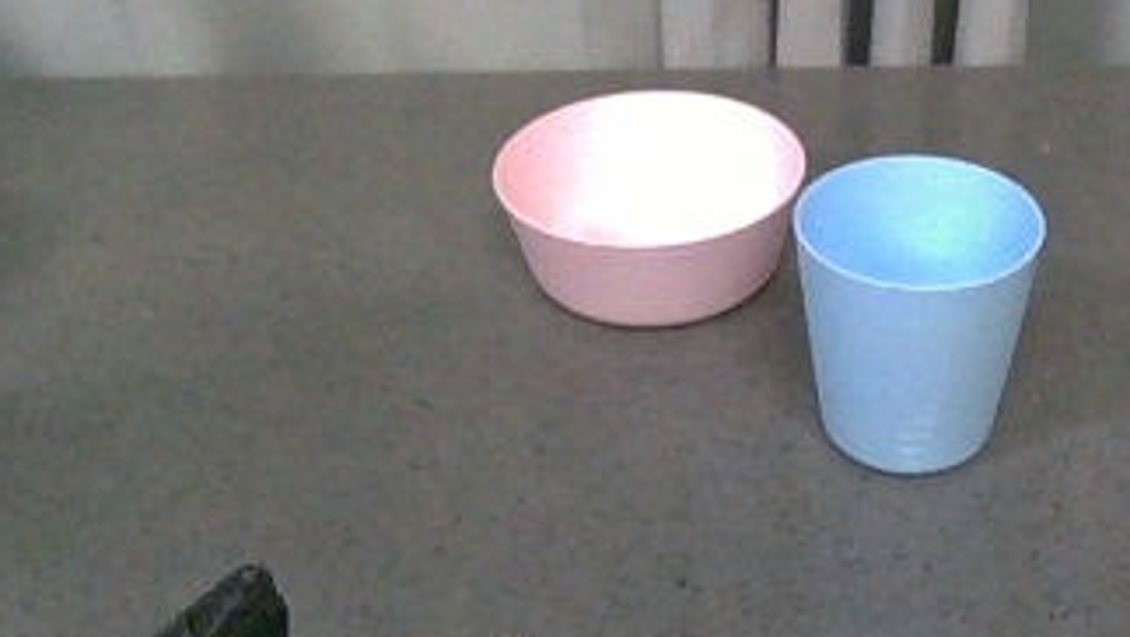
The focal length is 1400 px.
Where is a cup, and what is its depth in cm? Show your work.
Location: (918, 250)
Endpoints: (858, 460), (936, 159)
Size in pixels = sqrt((936 - 858)**2 + (460 - 159)**2) = 311 px
Real size ~ 10.1 cm
Depth = focal length * real size / size in pixels = 1400 * 10.1 / 311 = 45.5 cm
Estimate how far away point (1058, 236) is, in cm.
56.8
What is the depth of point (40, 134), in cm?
65.4
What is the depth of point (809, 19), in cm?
69.1
